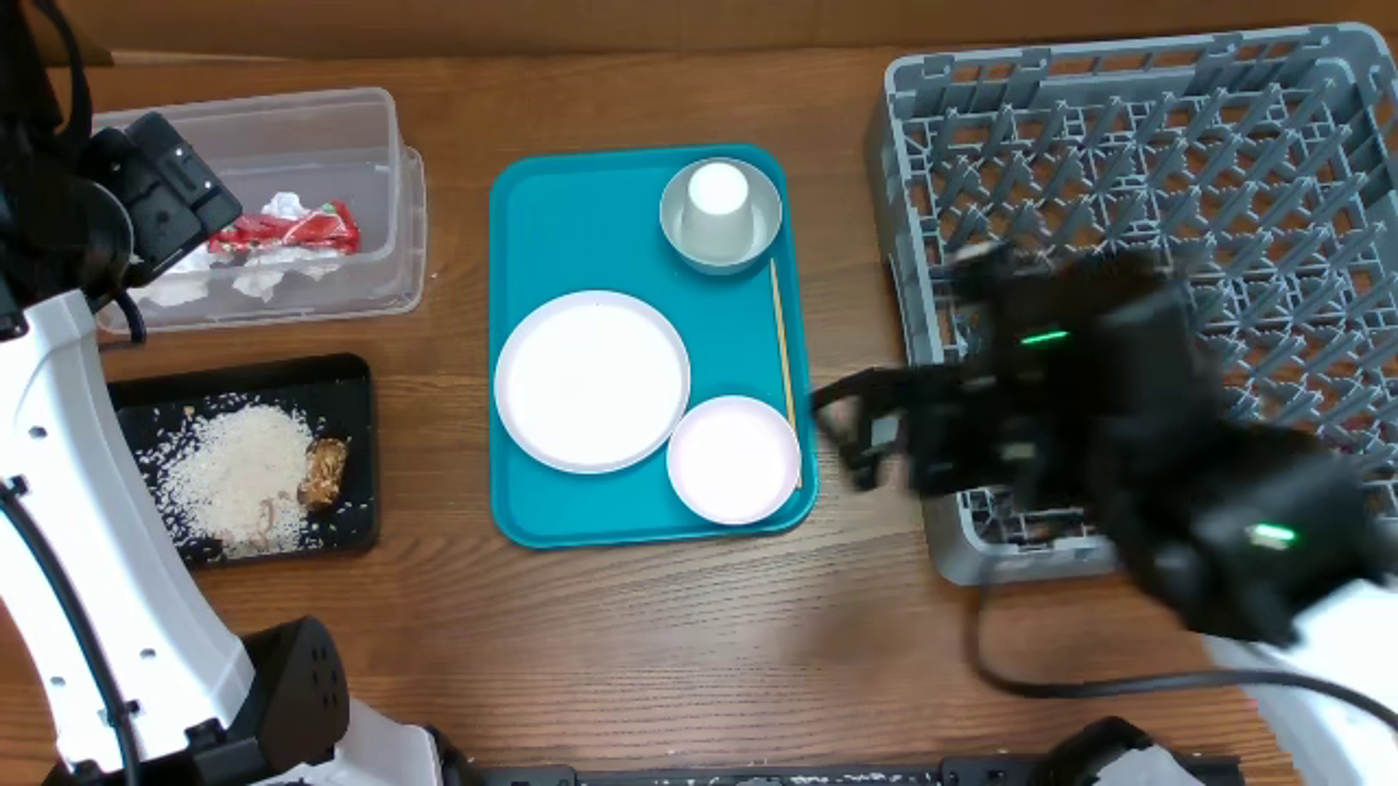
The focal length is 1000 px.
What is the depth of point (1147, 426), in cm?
42.2
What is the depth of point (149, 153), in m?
0.53
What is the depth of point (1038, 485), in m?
0.50
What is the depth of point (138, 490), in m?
0.40
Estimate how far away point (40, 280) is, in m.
0.36
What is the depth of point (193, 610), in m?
0.41
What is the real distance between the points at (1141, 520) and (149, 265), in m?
0.49
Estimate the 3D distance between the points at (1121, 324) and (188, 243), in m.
0.46
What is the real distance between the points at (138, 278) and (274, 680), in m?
0.22
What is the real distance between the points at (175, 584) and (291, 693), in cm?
7.2
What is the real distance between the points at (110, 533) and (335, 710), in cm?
15.8
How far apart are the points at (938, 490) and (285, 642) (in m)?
0.33
